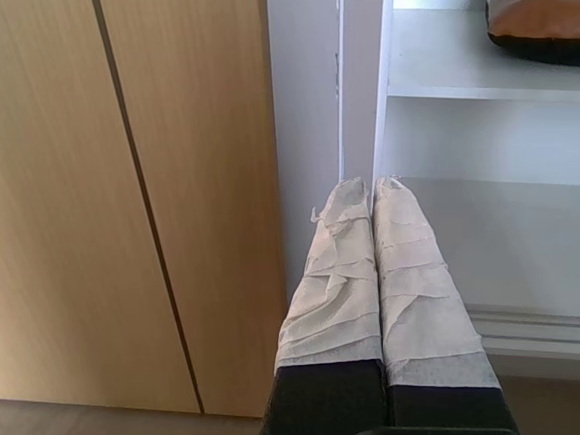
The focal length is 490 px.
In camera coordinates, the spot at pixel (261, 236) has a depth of 651 mm.
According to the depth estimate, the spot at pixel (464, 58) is 856 mm from the camera.
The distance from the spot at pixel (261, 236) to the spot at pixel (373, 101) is 241 mm.
